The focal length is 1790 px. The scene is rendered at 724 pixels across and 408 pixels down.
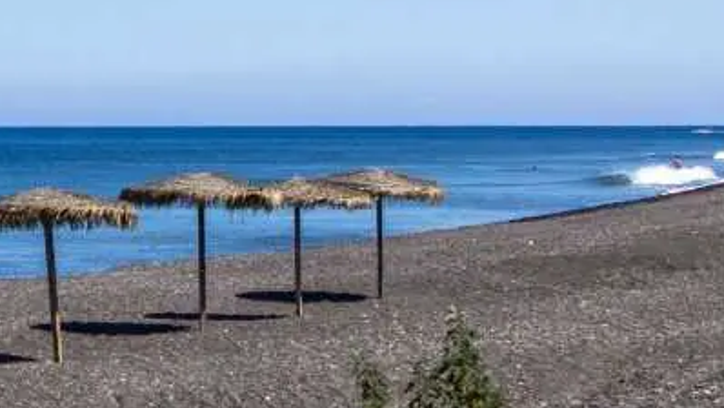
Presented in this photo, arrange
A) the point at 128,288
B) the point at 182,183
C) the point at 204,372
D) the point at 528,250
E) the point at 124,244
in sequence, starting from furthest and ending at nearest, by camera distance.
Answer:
the point at 124,244
the point at 528,250
the point at 128,288
the point at 182,183
the point at 204,372

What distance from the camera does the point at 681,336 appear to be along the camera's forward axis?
64.9 feet

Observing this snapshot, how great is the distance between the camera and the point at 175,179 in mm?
21256

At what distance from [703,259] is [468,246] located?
6.63m

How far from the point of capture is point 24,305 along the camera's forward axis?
24881mm

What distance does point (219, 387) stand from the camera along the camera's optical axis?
16.4 metres

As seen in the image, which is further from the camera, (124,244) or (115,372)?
(124,244)

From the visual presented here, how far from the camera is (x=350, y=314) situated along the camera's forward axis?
73.8 feet

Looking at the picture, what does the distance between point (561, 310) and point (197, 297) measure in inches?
214

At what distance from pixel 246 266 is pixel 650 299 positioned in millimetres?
9695

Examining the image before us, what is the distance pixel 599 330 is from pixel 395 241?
57.5 ft

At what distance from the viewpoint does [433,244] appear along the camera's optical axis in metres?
35.2

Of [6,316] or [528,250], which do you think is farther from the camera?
[528,250]

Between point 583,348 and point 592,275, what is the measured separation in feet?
23.6

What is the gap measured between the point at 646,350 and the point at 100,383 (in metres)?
5.66

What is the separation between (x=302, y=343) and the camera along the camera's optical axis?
19.7 metres

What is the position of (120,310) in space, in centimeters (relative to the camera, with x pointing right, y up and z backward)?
(-315, -139, -2323)

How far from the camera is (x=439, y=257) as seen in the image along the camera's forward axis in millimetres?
31257

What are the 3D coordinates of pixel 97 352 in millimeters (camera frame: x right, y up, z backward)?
(-2883, -1616, -19352)

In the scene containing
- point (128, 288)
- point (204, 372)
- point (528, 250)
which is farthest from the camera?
point (528, 250)

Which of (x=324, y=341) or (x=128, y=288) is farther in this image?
(x=128, y=288)

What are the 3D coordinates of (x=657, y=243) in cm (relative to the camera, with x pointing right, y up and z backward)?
(487, -65, -3000)

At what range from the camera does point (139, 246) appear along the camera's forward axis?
43.9 meters
